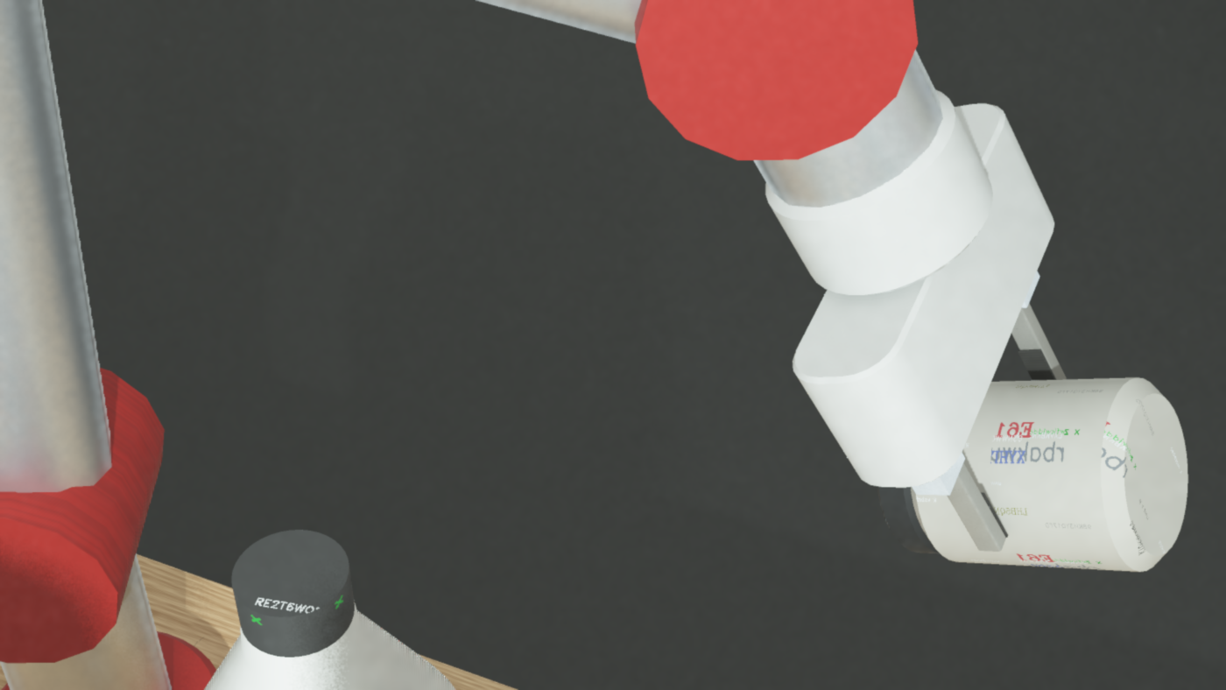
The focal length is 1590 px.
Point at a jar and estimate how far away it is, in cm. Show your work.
Location: (1062, 478)
Opposite edges: (1028, 564), (1038, 381)
Size in the image = √((1038 - 1028)² + (564 - 381)²) = 183 px
Physical size ≈ 7.0 cm
Distance = focal length · physical size / size in the image = 1590 · 7.0 / 183 = 60.8 cm
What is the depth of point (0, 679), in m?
0.767
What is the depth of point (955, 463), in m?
0.564
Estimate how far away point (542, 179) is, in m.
2.180
